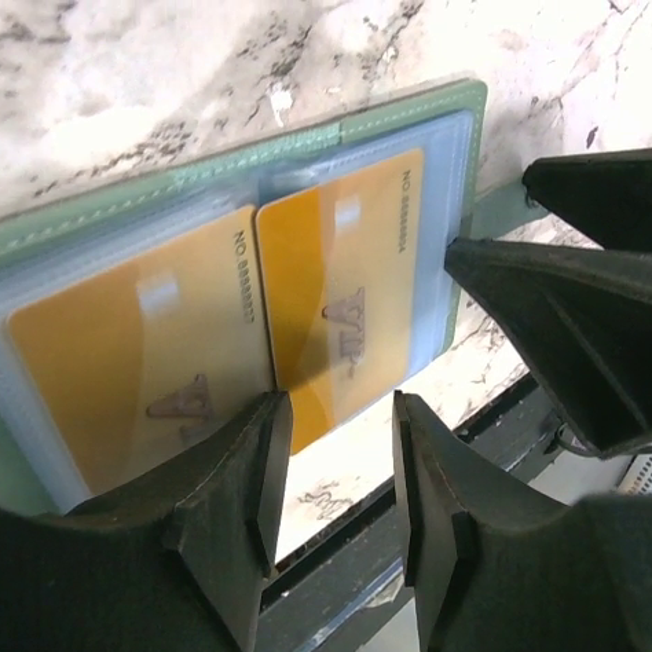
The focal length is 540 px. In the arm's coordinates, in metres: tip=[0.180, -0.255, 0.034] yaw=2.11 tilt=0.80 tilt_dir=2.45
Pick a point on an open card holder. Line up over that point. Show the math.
Open card holder: pixel (194, 158)
Going straight down, the gripper lands at: (306, 380)
Error right in the picture ≈ -0.018 m
Error up in the picture ≈ 0.067 m
Picture right, in the arm's axes = (cos(yaw), sin(yaw)) = (cos(2.11), sin(2.11)) = (-0.513, 0.858)
Picture up, in the arm's axes = (-sin(yaw), cos(yaw)) = (-0.858, -0.513)
Move = error right · picture right + error up · picture up = -0.018 · (-0.513, 0.858) + 0.067 · (-0.858, -0.513) = (-0.048, -0.050) m
New position = tip + move = (0.180, -0.255) + (-0.048, -0.050) = (0.132, -0.305) m
Length of the move = √((-0.048)² + (-0.050)²) = 0.069 m
Lined up to begin with (within 0.02 m)? 0.069 ≥ 0.02, so no
